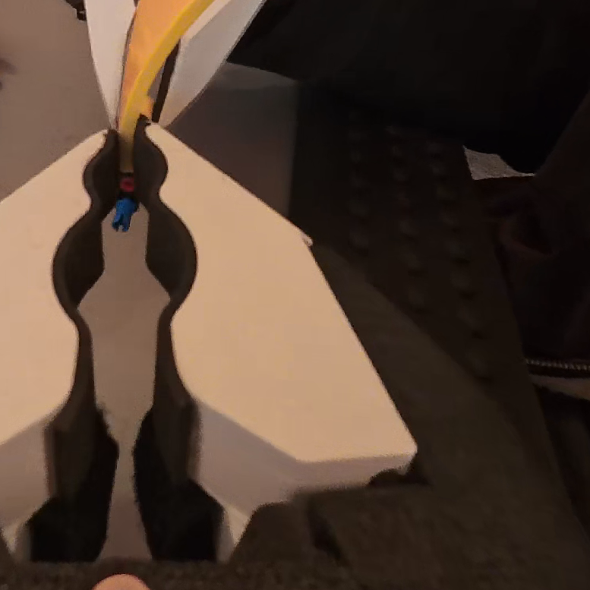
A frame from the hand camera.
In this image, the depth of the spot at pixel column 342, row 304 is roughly 9.1 centimeters.
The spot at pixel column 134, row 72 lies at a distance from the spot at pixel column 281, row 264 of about 5.6 centimeters.
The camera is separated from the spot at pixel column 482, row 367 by 26.1 centimeters.
